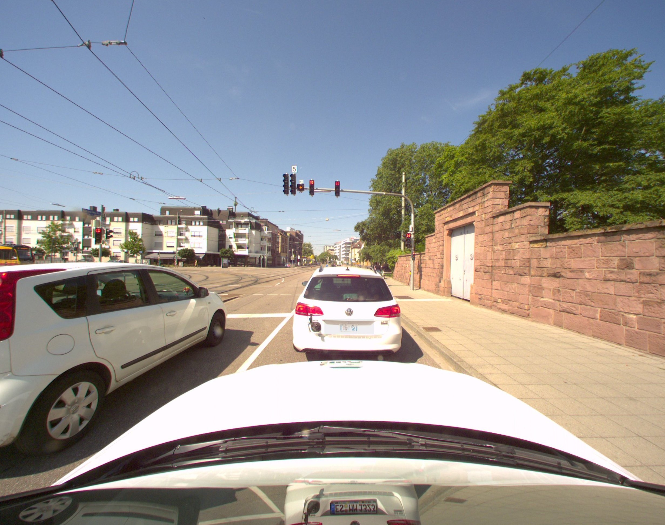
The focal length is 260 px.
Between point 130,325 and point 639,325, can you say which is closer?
point 130,325

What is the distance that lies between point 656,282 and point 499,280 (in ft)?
12.0

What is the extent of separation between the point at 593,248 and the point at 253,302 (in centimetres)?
961

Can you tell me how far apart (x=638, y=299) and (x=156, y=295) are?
7.02m

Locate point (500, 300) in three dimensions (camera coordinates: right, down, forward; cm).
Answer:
(482, 106, 742)

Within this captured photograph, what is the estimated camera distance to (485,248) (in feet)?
26.6

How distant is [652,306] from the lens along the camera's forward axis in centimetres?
379

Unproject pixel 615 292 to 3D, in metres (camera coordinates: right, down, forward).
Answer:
(4.78, 0.50, 4.33)

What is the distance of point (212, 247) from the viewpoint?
68.8m

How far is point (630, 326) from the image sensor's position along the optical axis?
410 centimetres

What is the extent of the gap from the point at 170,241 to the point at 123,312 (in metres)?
73.3

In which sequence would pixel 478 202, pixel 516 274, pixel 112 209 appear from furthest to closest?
pixel 112 209
pixel 478 202
pixel 516 274

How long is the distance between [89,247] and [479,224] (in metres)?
82.9

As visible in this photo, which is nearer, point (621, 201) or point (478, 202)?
point (478, 202)

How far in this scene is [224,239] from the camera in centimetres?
7176

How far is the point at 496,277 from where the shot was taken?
7.58 metres

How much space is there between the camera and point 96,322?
8.31ft

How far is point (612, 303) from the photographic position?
437cm

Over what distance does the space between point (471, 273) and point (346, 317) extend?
769 centimetres

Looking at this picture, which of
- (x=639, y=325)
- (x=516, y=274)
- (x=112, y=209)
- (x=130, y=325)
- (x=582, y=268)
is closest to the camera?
(x=130, y=325)

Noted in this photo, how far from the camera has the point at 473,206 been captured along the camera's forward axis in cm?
893

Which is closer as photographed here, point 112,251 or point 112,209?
point 112,251

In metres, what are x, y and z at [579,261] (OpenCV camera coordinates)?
(4.77, -0.03, 4.96)
